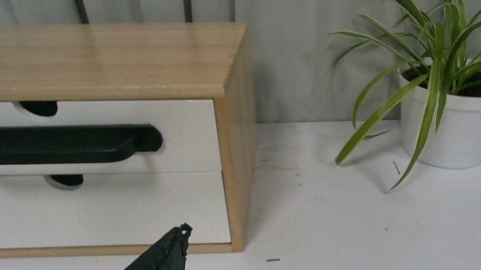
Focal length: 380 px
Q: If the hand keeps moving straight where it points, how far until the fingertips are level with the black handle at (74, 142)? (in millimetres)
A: Something like 210 mm.
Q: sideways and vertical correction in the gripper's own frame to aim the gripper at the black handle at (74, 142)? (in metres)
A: The gripper should go 0.202 m to the left and 0.092 m down.
